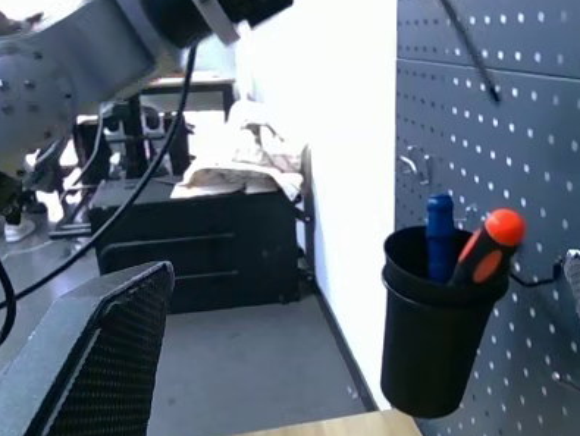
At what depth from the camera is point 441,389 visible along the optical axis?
37.1 centimetres

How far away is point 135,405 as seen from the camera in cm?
8.2

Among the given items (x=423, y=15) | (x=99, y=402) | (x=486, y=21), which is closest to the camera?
(x=99, y=402)

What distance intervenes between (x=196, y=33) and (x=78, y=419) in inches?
10.53

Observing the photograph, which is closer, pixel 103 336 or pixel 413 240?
pixel 103 336

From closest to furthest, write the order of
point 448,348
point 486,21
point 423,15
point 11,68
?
point 11,68 < point 448,348 < point 486,21 < point 423,15

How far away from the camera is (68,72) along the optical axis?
299 millimetres

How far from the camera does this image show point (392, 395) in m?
0.393

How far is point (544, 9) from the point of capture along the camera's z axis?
34.4cm

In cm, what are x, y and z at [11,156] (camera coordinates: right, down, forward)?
(-14.1, -3.1, 30.1)

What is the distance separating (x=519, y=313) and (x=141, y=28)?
308 mm

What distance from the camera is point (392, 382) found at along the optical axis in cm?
38.9

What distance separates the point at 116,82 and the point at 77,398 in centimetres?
26.5

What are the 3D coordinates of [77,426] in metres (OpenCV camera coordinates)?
(-0.024, 0.024, 0.066)

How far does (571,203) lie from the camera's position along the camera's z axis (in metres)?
0.333

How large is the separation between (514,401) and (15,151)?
1.227 ft

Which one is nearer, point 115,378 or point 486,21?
point 115,378

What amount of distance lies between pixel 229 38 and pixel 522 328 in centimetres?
27.8

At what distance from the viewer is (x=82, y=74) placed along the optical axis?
30.1 centimetres

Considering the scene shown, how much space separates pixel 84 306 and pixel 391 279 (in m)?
0.301

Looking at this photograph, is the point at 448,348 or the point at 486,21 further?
the point at 486,21

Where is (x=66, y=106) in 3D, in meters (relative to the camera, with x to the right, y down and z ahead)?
(-0.113, -0.057, 0.301)

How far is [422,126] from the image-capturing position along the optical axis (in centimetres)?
56.5
